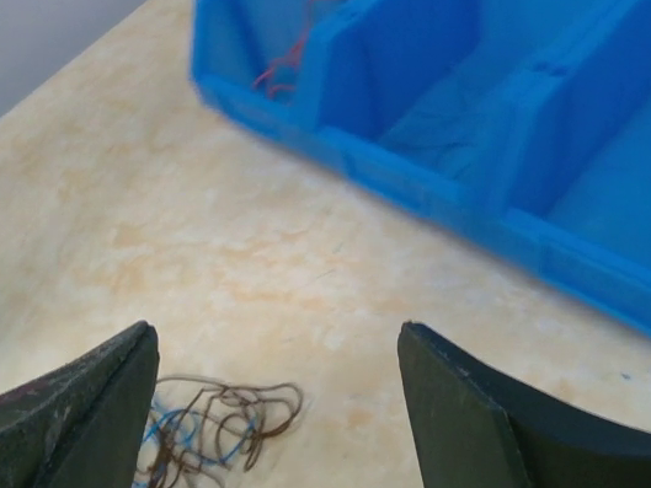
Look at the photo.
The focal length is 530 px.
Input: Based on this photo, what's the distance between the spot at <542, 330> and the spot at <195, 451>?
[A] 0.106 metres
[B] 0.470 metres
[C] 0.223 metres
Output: C
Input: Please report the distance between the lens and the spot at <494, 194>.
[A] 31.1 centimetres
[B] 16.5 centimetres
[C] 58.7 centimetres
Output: A
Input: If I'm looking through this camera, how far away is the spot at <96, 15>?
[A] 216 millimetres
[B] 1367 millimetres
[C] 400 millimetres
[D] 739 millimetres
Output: D
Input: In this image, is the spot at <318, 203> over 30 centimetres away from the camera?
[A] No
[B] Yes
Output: B
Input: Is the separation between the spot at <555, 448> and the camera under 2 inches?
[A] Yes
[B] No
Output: B
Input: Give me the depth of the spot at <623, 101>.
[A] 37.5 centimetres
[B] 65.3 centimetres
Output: A
